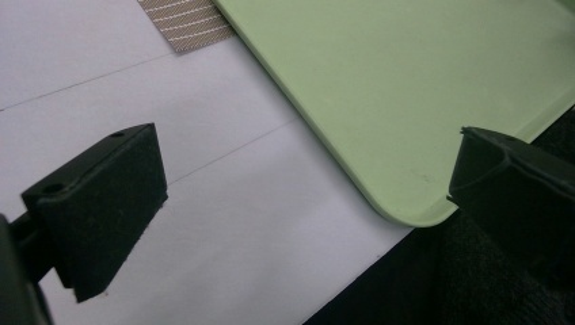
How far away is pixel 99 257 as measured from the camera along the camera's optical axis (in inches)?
2.49

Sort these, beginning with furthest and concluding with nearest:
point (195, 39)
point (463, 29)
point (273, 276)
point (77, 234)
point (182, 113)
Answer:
1. point (463, 29)
2. point (195, 39)
3. point (182, 113)
4. point (273, 276)
5. point (77, 234)

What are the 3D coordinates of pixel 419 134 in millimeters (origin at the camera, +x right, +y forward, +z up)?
(101, 221, 21)

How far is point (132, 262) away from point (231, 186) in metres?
0.07

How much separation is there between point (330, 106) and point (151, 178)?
159mm

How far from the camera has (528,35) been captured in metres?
0.30

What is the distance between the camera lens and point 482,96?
0.827ft

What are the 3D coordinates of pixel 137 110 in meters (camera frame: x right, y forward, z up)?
(-0.095, 0.187, 0.033)

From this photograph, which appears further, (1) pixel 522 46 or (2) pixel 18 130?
(1) pixel 522 46

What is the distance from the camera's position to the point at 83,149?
0.554ft

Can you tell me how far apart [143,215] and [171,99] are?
0.14 metres

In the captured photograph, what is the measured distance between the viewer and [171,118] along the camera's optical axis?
0.19 m

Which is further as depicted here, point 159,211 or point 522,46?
point 522,46

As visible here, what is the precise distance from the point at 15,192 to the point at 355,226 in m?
0.19

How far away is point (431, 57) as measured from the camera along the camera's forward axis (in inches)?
10.30

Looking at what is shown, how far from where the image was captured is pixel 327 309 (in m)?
0.17

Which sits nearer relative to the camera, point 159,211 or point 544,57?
point 159,211

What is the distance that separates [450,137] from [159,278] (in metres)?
0.22

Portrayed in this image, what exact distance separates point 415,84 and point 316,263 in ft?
0.56

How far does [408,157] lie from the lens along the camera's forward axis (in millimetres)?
210

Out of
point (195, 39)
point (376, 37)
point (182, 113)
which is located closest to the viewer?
point (182, 113)

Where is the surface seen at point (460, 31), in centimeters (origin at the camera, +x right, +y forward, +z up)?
(17.1, 28.6, 12.8)

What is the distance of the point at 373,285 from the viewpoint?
0.18 m
